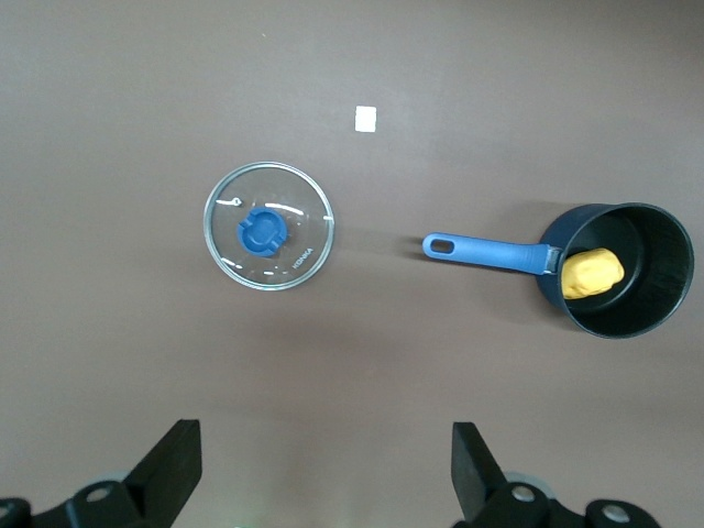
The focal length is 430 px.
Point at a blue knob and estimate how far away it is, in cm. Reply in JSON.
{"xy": [262, 231], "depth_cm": 52.4}
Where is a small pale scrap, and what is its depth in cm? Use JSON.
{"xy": [365, 118], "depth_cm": 54.7}
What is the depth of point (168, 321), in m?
0.591
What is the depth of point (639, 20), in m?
0.534
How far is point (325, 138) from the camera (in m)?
0.550
